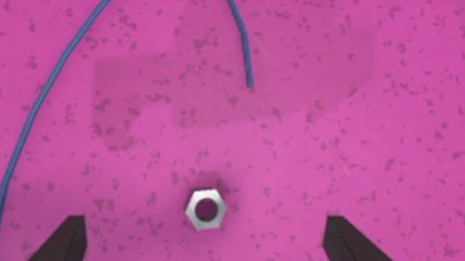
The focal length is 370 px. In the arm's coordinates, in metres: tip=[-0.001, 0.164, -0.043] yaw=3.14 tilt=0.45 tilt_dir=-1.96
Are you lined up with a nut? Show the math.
Nut: pixel (215, 212)
Going straight down, the gripper lands at: (181, 200)
Offset right in the image ≈ 0.017 m
Offset up in the image ≈ -0.006 m
Image right, in the arm's axes = (cos(yaw), sin(yaw)) = (cos(3.14), sin(3.14)) = (-1.000, 0.002)
Image up, in the arm's axes = (-sin(yaw), cos(yaw)) = (-0.002, -1.000)
Move = offset right × image right + offset up × image up = 0.017 × (-1.000, 0.002) + (-0.006) × (-0.002, -1.000) = (-0.017, 0.006) m
Goal = tip + move = (-0.001, 0.164) + (-0.017, 0.006) = (-0.018, 0.170) m
Distance to move = √((-0.017)² + 0.006²) = 0.018 m
Lined up (within 0.02 m)? 0.018 < 0.02, so yes
